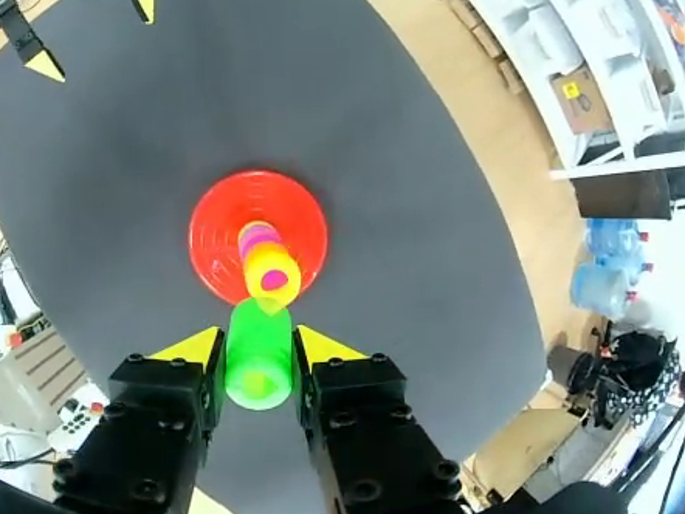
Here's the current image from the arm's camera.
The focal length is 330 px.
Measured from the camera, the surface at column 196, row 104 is 35 centimeters away.
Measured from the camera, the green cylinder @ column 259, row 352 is 10 centimeters away.
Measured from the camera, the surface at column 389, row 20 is 109 centimeters away.
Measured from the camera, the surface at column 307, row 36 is 38 centimeters away.
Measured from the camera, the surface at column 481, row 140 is 124 centimeters away.
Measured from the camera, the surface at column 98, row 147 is 32 centimeters away.
